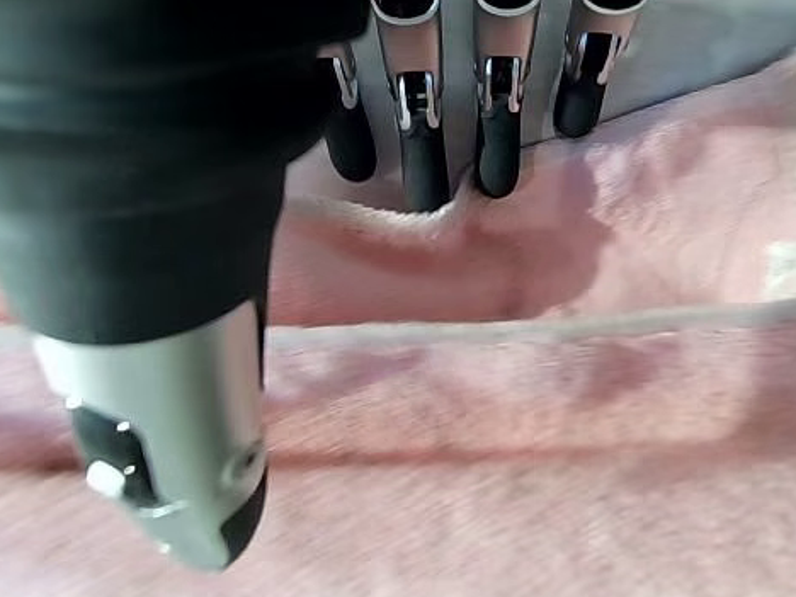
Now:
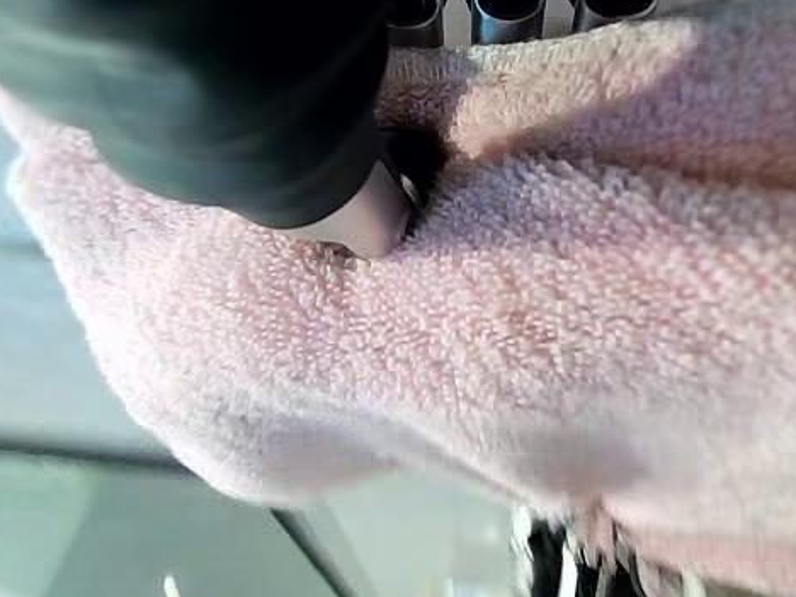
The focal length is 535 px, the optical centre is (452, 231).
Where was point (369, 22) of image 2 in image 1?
on the gripper
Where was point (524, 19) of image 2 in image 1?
on the gripper
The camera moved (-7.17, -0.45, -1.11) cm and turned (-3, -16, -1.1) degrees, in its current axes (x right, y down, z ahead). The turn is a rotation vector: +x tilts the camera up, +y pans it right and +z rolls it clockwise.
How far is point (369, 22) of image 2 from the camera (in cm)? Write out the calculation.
In image 1: it moves with the camera, so can't triangulate
Depth by eye ≈ 6.7 cm
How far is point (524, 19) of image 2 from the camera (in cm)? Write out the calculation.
In image 1: it moves with the camera, so can't triangulate
Depth by eye ≈ 10.9 cm
